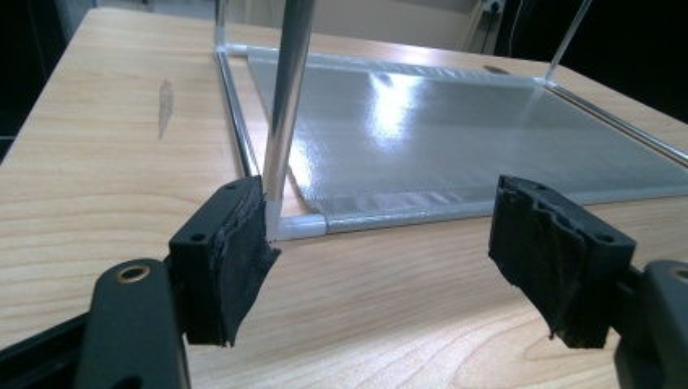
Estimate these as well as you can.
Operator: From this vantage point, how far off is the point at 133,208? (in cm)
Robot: It's about 17.4 cm away.
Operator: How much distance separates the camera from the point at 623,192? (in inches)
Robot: Roughly 11.5 in.
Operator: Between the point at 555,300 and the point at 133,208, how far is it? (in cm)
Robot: Somewhere around 18.0 cm.
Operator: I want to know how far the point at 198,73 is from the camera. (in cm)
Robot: Its depth is about 31.2 cm.
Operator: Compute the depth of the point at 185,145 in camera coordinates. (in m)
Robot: Somewhere near 0.224 m.
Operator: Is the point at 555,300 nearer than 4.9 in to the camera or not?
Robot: yes
